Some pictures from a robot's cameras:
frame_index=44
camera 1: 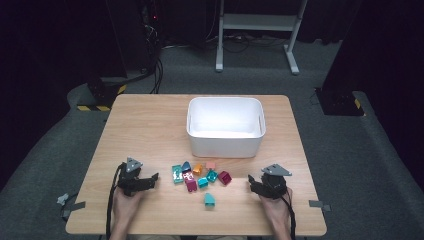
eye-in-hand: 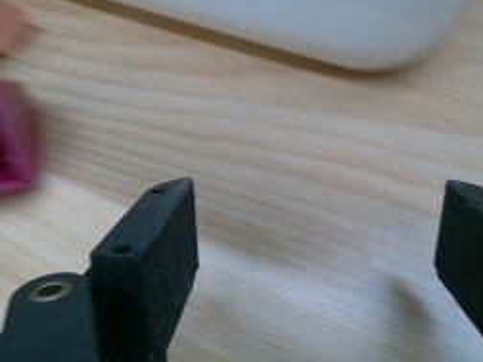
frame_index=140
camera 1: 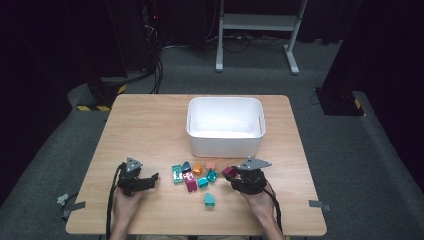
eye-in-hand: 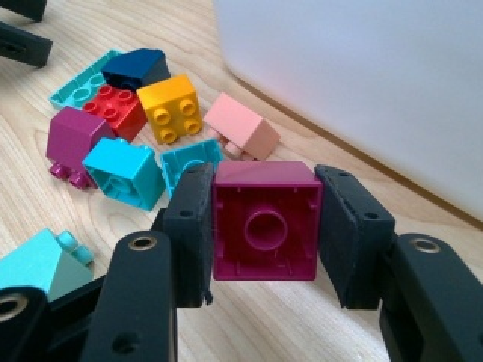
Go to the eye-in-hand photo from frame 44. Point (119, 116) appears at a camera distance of 0.155 m.
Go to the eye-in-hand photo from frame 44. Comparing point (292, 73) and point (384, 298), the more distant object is point (292, 73).
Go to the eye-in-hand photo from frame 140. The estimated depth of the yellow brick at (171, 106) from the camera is 0.191 m.
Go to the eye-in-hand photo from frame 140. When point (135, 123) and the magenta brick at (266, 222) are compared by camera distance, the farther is point (135, 123).
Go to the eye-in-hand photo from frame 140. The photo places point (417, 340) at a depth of 0.064 m.
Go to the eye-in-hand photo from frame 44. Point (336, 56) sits 0.147 m from the camera.
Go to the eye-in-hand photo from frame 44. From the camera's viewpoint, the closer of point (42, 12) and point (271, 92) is point (271, 92).
